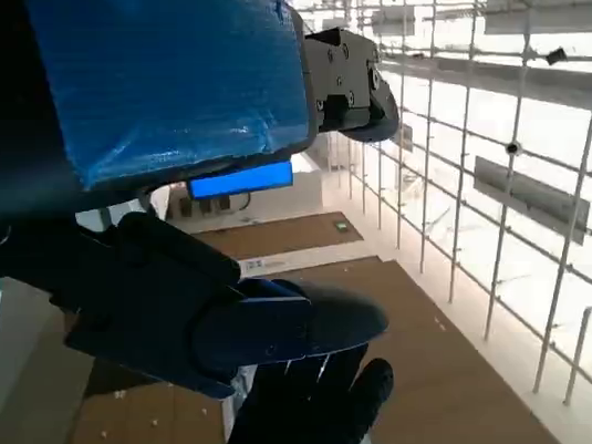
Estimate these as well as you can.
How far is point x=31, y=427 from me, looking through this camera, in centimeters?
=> About 211.8 centimeters
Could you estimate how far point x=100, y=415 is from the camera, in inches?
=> About 104.2 inches
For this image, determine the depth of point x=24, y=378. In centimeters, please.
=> About 213.1 centimeters
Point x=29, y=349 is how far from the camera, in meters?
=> About 2.210 meters
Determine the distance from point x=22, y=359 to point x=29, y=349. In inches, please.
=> About 3.2 inches
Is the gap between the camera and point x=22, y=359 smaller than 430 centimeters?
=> Yes
